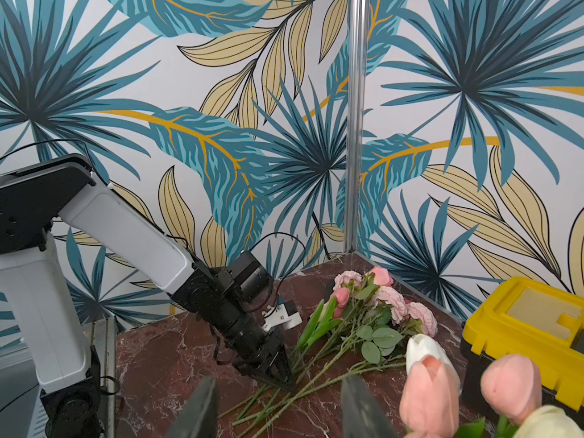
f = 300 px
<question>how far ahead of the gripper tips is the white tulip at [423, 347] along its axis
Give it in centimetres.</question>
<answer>10.7cm</answer>
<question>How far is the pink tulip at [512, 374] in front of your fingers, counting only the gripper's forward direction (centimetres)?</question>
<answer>8.1cm</answer>
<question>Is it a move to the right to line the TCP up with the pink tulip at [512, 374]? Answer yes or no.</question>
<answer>yes</answer>
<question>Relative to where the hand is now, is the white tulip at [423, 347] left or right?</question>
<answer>right</answer>
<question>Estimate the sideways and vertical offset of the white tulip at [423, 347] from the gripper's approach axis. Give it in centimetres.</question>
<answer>11.2cm to the right and 10.0cm down</answer>
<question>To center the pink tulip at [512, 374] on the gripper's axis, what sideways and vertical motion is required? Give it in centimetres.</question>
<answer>16.2cm to the right and 9.6cm down</answer>
